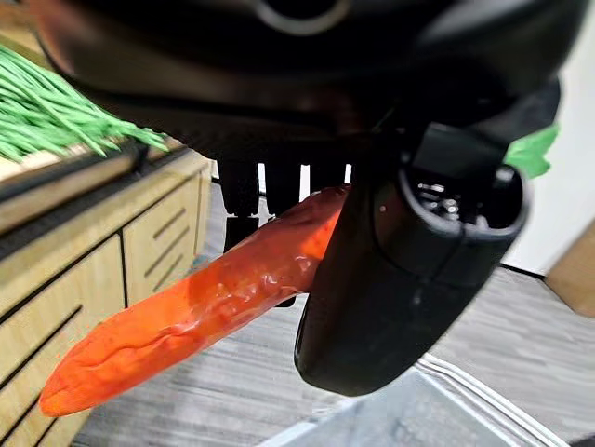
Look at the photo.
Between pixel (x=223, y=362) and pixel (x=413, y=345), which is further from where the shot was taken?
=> pixel (x=223, y=362)
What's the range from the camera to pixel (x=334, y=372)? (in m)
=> 0.082
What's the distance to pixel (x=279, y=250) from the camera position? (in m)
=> 0.091
